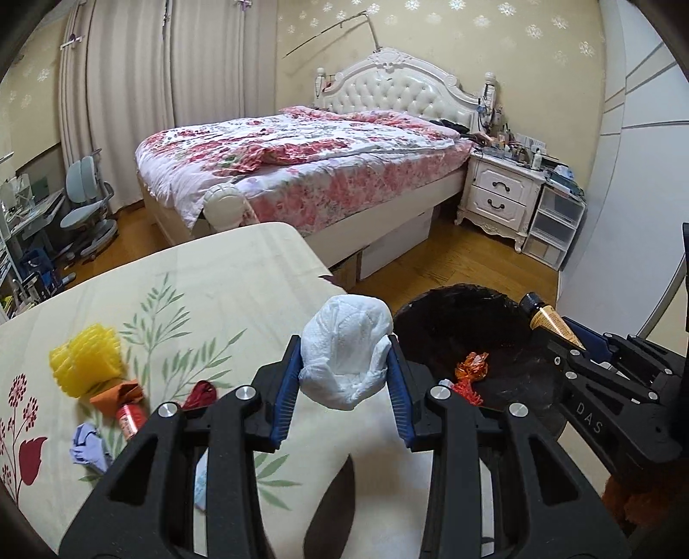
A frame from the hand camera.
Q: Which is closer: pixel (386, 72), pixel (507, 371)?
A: pixel (507, 371)
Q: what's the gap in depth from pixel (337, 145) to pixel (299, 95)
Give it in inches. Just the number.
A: 71.1
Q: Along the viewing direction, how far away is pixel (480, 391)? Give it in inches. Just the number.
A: 13.5
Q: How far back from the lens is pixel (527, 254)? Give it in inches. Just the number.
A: 59.9
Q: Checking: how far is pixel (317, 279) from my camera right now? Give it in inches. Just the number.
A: 10.9
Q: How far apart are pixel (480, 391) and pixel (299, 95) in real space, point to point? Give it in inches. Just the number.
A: 133.8
